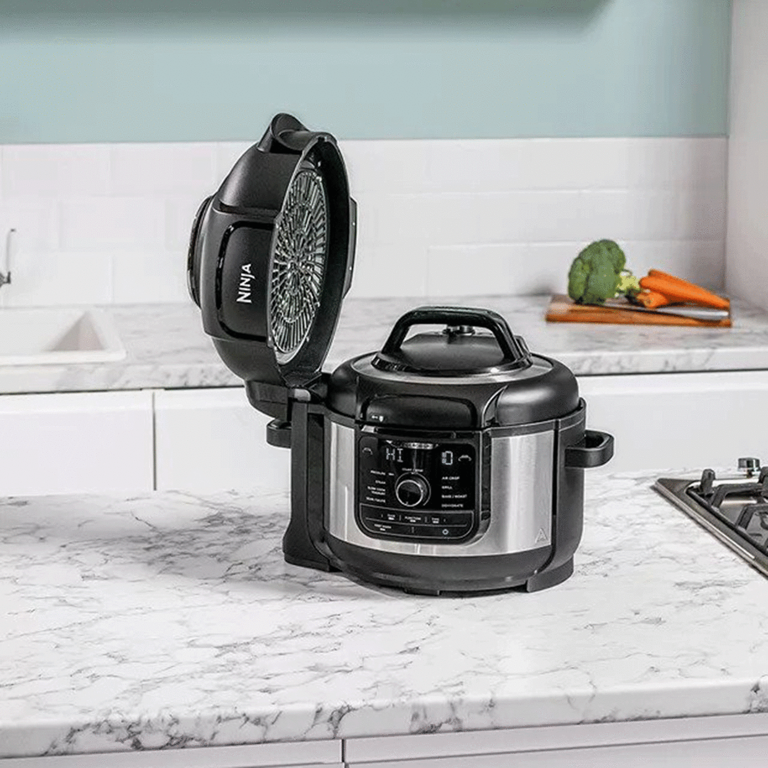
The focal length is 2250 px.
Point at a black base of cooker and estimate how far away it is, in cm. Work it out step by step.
Pixel: (451, 571)
Edge pixels: (339, 564), (569, 575)
Size in the image = √((569 − 339)² + (575 − 564)²) = 230 px
Real size ≈ 23.8 cm
Depth = focal length × real size ÷ size in the image = 2250 × 23.8 ÷ 230 = 232.8 cm
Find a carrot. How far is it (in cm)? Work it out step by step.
Pixel: (682, 290)
Edge pixels: (640, 278), (729, 305)
Size in the image = √((729 − 640)² + (305 − 278)²) = 93 px
Real size ≈ 16.4 cm
Depth = focal length × real size ÷ size in the image = 2250 × 16.4 ÷ 93 = 396.8 cm
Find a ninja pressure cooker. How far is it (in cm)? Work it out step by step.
Pixel: (399, 410)
Edge pixels: (218, 191), (545, 587)
Size in the image = √((545 − 218)² + (587 − 191)²) = 514 px
Real size ≈ 52.9 cm
Depth = focal length × real size ÷ size in the image = 2250 × 52.9 ÷ 514 = 231.6 cm
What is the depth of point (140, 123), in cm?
407.9
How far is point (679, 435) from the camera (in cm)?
366.2
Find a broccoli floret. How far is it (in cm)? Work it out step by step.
Pixel: (598, 273)
Edge pixels: (575, 300), (619, 247)
Size in the image = √((619 − 575)² + (300 − 247)²) = 69 px
Real size ≈ 12.1 cm
Depth = focal length × real size ÷ size in the image = 2250 × 12.1 ÷ 69 = 394.6 cm
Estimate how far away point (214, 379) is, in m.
3.538
